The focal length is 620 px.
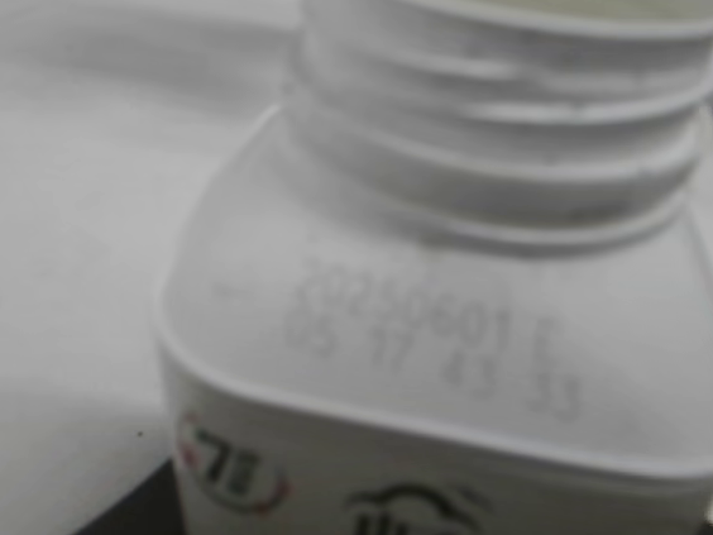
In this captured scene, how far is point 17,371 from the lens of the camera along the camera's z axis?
0.161 meters

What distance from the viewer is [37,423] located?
0.499ft

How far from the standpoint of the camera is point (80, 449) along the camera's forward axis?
14.9cm

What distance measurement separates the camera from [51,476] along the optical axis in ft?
0.472

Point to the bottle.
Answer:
(451, 332)

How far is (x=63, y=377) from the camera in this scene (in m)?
0.162

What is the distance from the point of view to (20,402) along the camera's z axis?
0.155 m

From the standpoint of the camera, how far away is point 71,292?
0.181m

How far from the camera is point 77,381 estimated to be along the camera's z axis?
0.532 feet
